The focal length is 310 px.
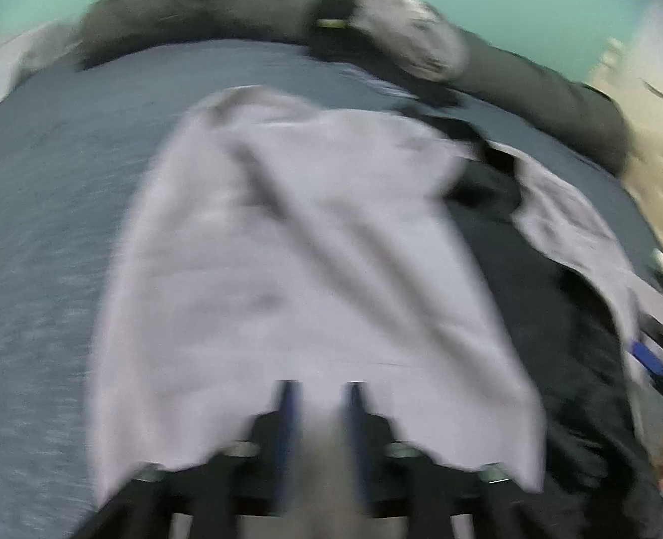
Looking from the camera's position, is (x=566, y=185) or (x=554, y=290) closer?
(x=554, y=290)

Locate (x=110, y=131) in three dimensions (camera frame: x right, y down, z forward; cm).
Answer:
(-26.4, -17.8, 27.5)

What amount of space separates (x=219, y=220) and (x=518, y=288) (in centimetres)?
25.9

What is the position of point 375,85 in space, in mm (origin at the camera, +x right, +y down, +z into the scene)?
(85, -347, 495)

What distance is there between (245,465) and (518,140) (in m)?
0.739

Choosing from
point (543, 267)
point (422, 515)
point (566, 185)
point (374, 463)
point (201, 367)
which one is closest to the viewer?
point (422, 515)

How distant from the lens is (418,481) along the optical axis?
0.057 metres

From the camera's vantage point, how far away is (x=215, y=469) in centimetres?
5.9

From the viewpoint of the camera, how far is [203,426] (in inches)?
5.25

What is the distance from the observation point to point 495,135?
51.6cm

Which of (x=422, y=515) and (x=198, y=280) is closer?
(x=422, y=515)

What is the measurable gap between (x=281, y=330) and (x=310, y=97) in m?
0.371

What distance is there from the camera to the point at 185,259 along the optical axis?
0.538 ft

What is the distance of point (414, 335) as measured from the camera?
0.175 metres

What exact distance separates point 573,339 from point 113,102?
65.8 cm

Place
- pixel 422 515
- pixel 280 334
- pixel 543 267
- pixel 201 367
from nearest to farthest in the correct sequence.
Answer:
1. pixel 422 515
2. pixel 201 367
3. pixel 280 334
4. pixel 543 267

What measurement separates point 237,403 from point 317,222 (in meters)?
0.115

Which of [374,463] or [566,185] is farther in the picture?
[566,185]

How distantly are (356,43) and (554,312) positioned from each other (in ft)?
1.996

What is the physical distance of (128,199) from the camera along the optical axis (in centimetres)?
22.0

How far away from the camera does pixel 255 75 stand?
424 millimetres

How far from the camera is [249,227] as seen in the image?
18.9cm

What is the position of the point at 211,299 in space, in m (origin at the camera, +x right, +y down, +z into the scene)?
(-0.066, 0.016, 0.160)
